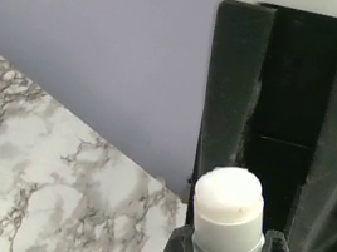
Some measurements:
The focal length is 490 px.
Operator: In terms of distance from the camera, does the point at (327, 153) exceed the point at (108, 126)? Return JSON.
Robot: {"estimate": false}
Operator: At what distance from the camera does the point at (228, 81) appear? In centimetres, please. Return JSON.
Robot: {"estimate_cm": 18.3}
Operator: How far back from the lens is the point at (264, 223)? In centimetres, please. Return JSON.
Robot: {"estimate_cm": 20.2}
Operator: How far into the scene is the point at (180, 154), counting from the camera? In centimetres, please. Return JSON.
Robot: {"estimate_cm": 76.9}
